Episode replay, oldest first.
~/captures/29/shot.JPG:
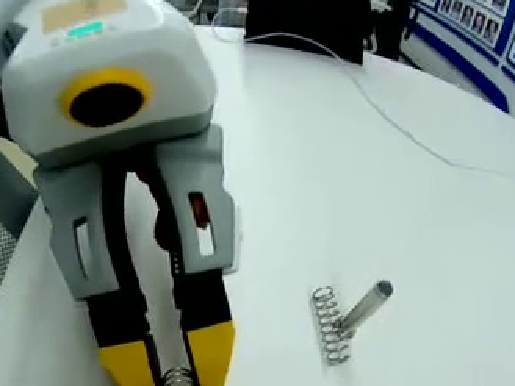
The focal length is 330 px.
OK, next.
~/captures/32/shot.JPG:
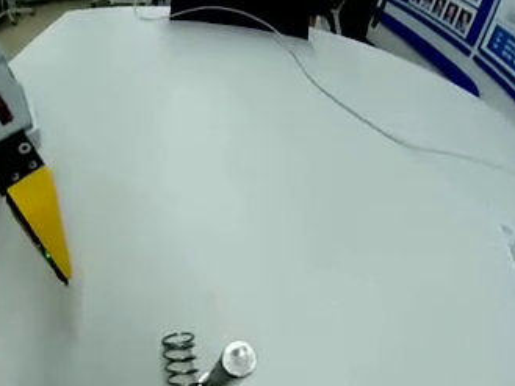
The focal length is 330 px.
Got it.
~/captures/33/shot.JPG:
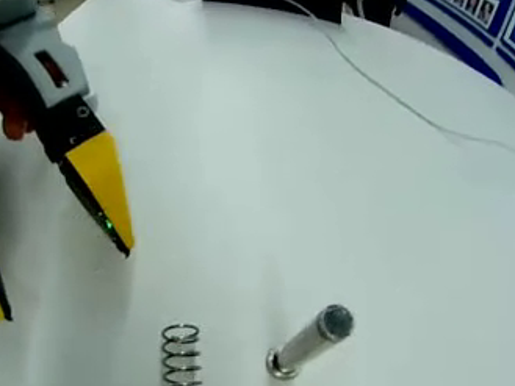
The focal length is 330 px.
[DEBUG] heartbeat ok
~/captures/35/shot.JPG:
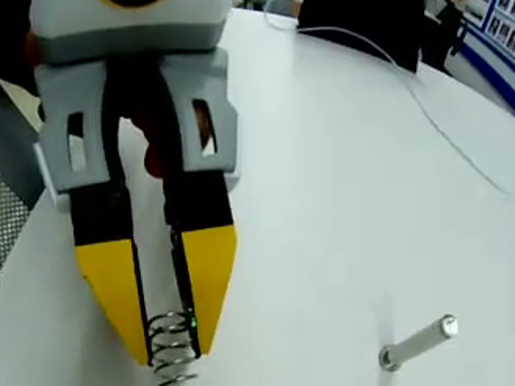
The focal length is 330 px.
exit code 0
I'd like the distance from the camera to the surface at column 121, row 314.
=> 10.0 cm.
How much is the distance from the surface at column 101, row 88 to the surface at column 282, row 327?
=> 15.1 cm.
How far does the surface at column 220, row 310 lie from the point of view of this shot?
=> 11.1 cm.
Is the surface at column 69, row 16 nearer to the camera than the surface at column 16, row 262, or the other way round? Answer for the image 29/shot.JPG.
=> The surface at column 69, row 16.
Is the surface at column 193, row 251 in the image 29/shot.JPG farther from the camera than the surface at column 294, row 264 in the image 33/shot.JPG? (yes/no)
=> No.
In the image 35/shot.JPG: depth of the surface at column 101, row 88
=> 11.9 cm.
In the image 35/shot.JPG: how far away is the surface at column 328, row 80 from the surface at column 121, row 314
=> 38.3 cm.
